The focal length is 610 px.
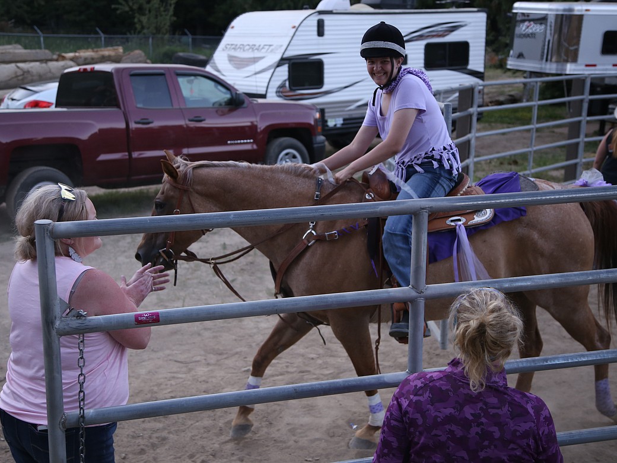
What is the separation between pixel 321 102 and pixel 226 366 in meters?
9.28

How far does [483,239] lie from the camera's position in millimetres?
3867

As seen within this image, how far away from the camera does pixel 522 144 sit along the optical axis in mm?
15342

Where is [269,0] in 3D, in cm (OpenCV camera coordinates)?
(-245, -1454, 3830)

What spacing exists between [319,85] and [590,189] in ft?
36.6

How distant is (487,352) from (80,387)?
1391 millimetres

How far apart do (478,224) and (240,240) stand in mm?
4874

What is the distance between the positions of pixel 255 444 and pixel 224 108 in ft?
21.7

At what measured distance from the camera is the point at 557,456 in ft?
6.10

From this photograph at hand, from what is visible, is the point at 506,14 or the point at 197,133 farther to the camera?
the point at 506,14

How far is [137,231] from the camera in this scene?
2.08m

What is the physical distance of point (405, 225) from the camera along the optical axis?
3.46 m

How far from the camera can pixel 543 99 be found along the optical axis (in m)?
23.4

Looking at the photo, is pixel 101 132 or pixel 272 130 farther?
pixel 272 130

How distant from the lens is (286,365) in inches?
200

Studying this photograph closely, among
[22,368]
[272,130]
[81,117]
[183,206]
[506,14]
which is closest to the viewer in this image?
[22,368]

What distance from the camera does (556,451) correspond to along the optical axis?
185cm

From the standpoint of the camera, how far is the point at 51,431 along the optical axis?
2158 mm

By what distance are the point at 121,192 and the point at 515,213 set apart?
8009 millimetres

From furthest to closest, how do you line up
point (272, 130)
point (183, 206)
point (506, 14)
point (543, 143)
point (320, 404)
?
point (506, 14) → point (543, 143) → point (272, 130) → point (320, 404) → point (183, 206)

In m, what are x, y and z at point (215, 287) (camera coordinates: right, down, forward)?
(-1.04, 0.62, 6.81)

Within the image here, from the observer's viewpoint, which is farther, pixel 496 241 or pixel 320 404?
pixel 320 404

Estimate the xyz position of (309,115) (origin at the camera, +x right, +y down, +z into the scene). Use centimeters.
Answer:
(3, -201, 1054)
